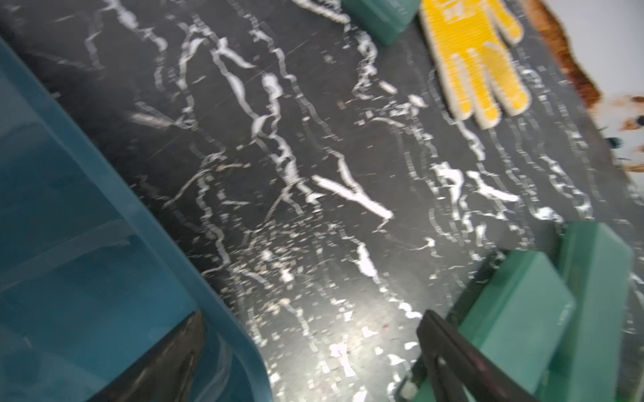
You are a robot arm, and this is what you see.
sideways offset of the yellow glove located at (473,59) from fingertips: Right: 17.6 cm.
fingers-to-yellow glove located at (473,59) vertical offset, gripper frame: Up: 10.2 cm.
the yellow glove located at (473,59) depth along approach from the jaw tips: 22.4 cm.
